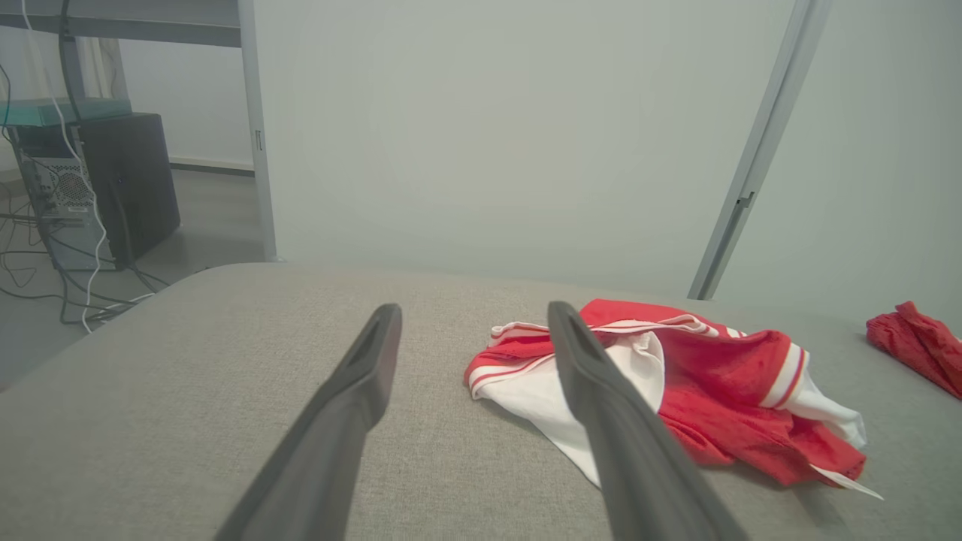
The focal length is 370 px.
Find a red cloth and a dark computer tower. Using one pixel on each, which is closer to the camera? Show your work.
Red cloth: pixel (723, 367), depth ≈ 26.8 cm
Dark computer tower: pixel (118, 143), depth ≈ 111.3 cm
Depths: 26.8 < 111.3
Answer: red cloth
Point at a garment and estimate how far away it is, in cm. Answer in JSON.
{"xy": [736, 399], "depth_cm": 26.4}
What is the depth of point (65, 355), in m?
0.308
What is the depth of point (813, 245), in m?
0.818
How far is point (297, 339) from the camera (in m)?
0.338
